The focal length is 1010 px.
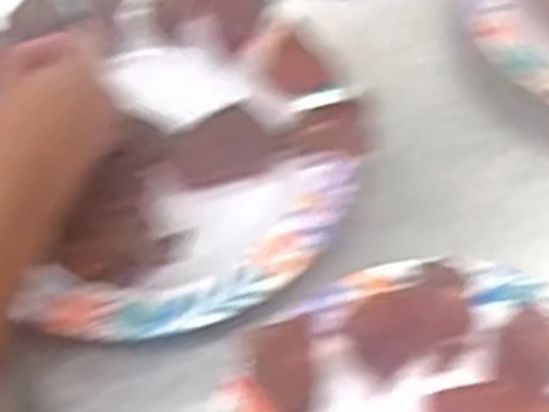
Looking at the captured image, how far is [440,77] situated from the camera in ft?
2.107

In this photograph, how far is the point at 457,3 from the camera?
0.660 meters

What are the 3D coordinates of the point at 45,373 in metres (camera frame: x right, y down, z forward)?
(-0.125, 0.092, 0.569)

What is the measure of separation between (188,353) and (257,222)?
91 mm

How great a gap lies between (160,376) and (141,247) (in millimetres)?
84

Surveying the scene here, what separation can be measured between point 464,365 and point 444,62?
19.8 centimetres

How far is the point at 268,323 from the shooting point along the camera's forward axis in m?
0.559

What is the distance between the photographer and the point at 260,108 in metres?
0.636

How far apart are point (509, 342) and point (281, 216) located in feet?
0.491

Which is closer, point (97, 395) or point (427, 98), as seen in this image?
point (97, 395)

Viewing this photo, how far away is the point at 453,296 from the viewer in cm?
56.9

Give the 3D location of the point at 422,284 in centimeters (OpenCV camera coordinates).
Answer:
(8.4, 4.4, 56.9)

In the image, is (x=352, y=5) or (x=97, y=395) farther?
(x=352, y=5)

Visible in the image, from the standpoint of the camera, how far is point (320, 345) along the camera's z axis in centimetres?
56.3

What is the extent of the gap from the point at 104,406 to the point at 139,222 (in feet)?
0.363

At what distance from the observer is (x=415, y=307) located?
0.570 metres

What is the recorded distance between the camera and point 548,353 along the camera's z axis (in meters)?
0.551

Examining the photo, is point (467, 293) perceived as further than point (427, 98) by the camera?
No

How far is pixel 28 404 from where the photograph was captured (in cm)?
57.3

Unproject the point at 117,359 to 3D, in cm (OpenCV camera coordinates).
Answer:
(-8.5, 8.4, 56.3)

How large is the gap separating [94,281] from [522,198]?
26.5 cm
